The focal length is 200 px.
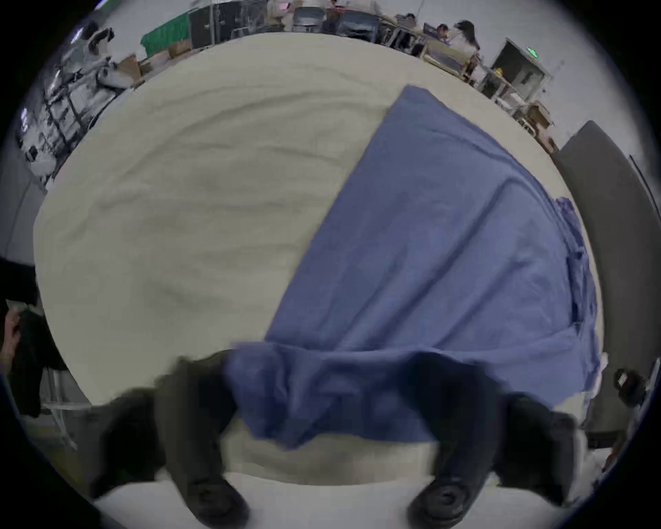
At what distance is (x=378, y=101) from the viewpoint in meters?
0.204

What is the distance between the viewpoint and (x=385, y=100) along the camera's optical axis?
0.682 ft

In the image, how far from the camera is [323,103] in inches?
7.67

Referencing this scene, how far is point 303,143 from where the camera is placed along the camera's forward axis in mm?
198

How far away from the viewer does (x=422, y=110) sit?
0.219m

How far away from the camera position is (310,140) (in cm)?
19.9

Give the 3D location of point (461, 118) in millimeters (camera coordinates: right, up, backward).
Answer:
(249, 278, -246)

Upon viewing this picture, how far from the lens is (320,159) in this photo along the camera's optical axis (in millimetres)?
201

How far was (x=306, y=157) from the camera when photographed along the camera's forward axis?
200 mm

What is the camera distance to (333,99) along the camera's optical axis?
0.194 meters
